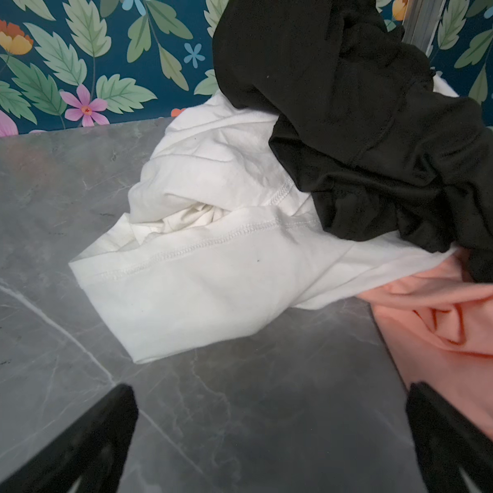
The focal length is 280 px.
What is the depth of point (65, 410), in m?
0.162
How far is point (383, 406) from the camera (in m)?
0.158
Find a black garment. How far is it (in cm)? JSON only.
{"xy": [398, 160], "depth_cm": 17.6}
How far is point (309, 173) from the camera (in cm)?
20.8
